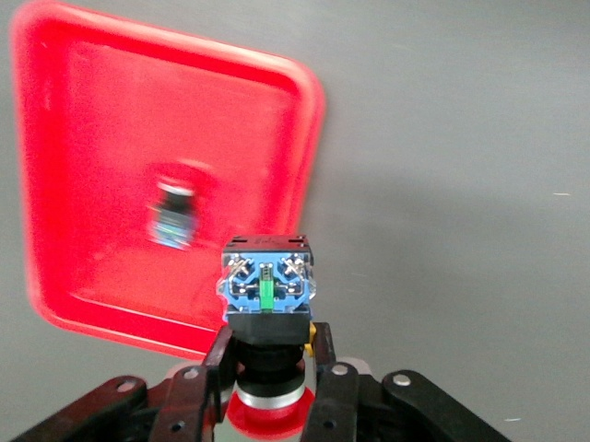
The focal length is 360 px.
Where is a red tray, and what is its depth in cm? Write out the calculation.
Location: (130, 106)
Edges: (21, 156), (296, 222)
Apparent span = sqrt((296 - 21)^2 + (222 - 156)^2) = 283 px
Actual span ≈ 27.2 cm
Distance from the camera = focal length * actual span / apparent span = 360 * 27.2 / 283 = 34.6 cm
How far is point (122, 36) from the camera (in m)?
0.306
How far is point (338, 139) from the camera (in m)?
0.337
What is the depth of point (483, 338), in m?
0.404
